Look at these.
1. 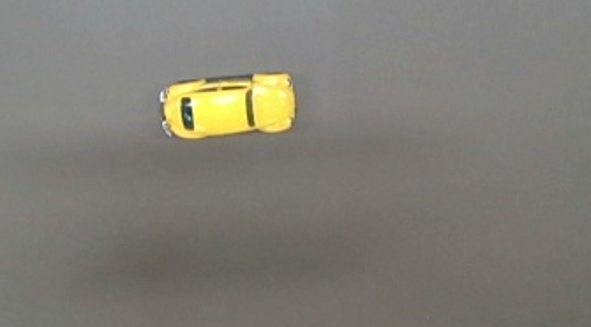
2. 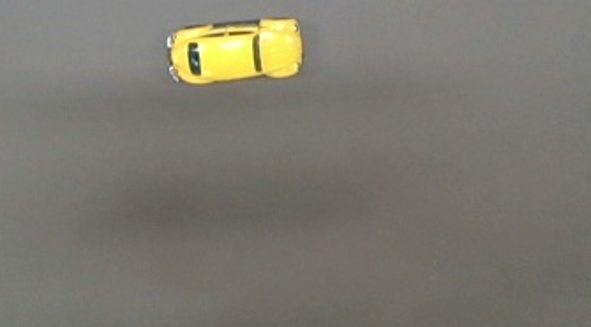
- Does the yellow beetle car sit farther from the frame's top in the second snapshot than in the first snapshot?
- No
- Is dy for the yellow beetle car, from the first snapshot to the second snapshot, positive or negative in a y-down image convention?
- Negative
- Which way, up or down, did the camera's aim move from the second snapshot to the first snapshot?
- Up
